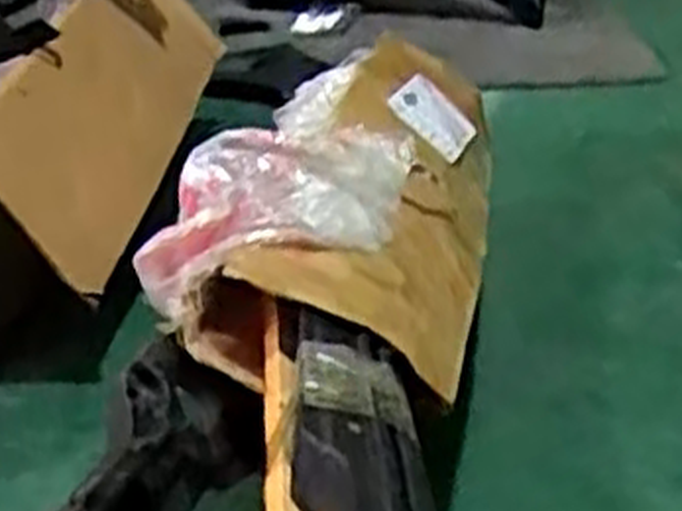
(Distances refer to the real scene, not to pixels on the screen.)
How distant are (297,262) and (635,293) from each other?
507 millimetres

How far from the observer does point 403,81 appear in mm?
1422

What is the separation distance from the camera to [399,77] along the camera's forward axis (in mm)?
1422

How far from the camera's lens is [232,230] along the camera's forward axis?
104.5 cm

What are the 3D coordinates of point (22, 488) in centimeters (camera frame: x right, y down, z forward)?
(-31.8, 23.3, 122.7)

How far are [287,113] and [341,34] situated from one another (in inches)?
31.35

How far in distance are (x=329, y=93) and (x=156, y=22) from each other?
43.6 centimetres

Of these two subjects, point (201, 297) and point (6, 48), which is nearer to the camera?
point (201, 297)

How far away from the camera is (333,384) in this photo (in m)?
0.86

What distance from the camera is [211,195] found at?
109.3 cm

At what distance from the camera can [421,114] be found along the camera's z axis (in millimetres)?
1353

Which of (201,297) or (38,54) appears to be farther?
(38,54)

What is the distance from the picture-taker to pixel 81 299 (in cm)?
130.9

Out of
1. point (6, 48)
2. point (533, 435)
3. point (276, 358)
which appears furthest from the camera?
point (6, 48)

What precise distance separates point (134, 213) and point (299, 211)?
0.55 meters

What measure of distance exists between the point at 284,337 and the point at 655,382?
45.1 centimetres

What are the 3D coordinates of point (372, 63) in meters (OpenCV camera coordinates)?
(0.036, -0.219, 1.396)

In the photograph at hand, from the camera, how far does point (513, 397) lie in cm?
124.4

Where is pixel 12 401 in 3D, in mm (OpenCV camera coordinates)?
(-341, 152, 1272)

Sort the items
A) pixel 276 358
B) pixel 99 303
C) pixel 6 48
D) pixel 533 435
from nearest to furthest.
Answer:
pixel 276 358 < pixel 533 435 < pixel 99 303 < pixel 6 48

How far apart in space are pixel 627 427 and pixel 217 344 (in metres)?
0.43

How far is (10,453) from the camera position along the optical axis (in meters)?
1.25

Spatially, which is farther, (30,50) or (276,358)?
(30,50)
